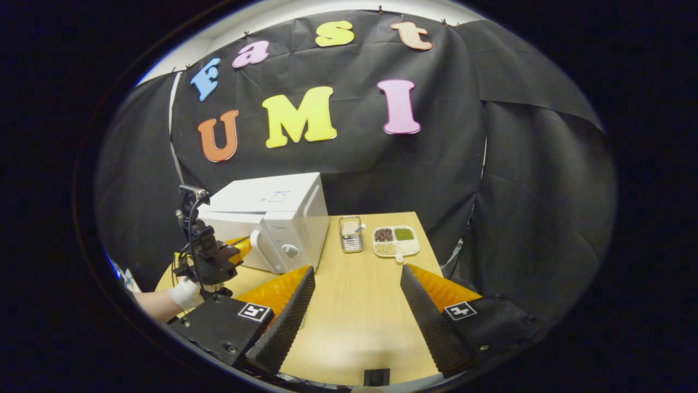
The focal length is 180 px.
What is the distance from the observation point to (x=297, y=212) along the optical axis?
411 mm

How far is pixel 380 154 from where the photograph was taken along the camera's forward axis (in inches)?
29.91

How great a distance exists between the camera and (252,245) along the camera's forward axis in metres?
0.38

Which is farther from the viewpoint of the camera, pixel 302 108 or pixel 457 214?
pixel 457 214

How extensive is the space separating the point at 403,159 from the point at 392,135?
13.5cm

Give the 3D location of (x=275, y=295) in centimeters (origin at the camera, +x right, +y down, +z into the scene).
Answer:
(-5.0, 7.0, 9.1)

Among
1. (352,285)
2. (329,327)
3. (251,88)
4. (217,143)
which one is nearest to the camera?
(329,327)

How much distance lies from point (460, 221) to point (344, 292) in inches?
32.36

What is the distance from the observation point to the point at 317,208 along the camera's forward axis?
580 mm

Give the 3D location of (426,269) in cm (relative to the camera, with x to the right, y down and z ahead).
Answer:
(23.1, 24.1, 47.2)

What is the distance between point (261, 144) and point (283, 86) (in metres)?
0.36

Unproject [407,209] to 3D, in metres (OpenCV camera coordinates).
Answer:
(0.288, 0.049, 0.884)

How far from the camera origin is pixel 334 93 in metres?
0.65

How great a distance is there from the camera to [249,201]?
0.47 meters

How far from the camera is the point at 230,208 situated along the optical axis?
1.404 ft

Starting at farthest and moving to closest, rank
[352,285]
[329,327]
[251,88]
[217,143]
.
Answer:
1. [217,143]
2. [251,88]
3. [352,285]
4. [329,327]

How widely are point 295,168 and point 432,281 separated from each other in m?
0.84

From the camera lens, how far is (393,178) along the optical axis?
0.81 metres

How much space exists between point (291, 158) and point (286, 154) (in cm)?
3.9

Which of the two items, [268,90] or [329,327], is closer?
[329,327]

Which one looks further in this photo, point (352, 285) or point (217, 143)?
point (217, 143)

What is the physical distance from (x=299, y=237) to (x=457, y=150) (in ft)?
2.63

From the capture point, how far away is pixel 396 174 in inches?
31.59
